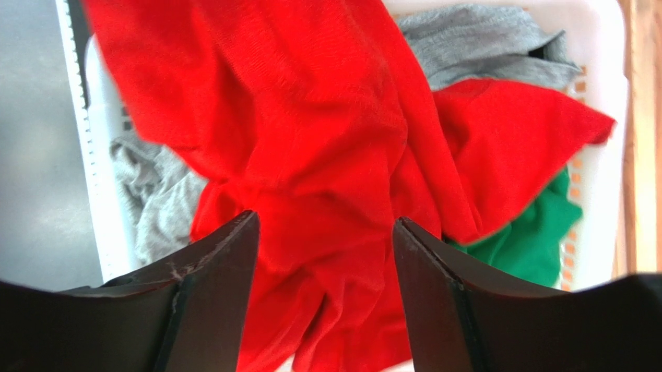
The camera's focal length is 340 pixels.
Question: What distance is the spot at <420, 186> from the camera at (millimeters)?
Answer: 183

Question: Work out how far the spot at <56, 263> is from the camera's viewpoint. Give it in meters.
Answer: 0.348

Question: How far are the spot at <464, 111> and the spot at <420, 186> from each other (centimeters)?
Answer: 6.1

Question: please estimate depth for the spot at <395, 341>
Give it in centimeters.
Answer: 20.4

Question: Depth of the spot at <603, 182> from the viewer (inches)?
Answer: 8.6

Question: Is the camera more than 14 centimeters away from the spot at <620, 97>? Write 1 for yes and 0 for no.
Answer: 1

